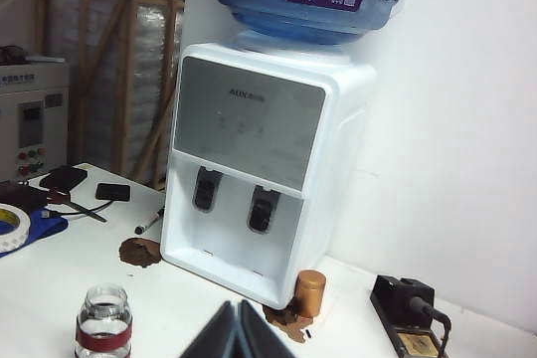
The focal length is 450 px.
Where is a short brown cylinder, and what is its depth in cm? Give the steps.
Pixel: (311, 281)
Opposite edges: (304, 317), (314, 270)
Size in pixels = sqrt((314 - 304)^2 + (317 - 270)^2) = 48 px
Physical size: about 7.8 cm
Depth = focal length * physical size / size in pixels = 450 * 7.8 / 48 = 73.1 cm
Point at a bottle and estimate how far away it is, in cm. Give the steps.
Pixel: (103, 321)
Opposite edges: (75, 339), (130, 341)
Size in pixels = sqrt((130 - 75)^2 + (341 - 339)^2) = 55 px
Physical size: about 6.1 cm
Depth = focal length * physical size / size in pixels = 450 * 6.1 / 55 = 49.9 cm
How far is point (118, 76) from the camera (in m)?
2.309
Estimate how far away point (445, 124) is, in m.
0.777
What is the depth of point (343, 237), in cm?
92.1
